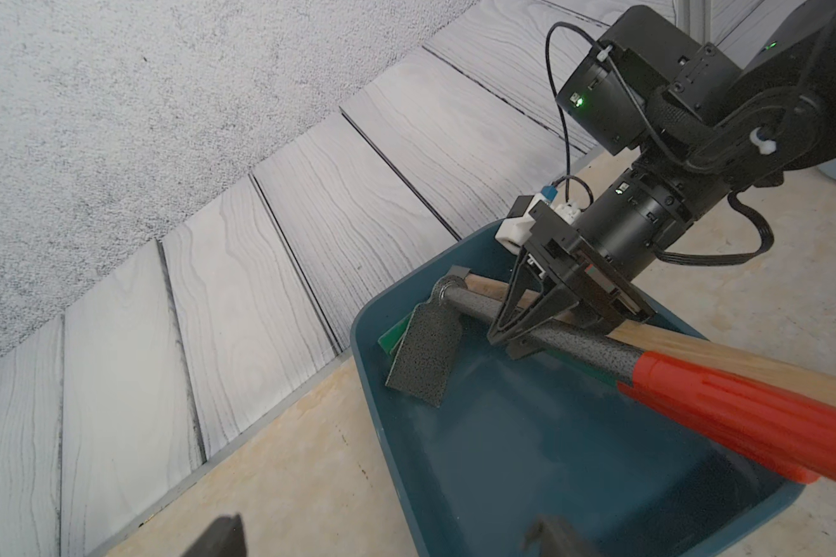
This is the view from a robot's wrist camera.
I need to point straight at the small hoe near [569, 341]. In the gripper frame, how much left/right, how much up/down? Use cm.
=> right by 13.6 centimetres; down by 7.9 centimetres
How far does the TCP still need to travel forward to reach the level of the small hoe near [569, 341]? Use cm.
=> 18.8 centimetres
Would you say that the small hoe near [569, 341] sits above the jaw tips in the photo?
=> yes
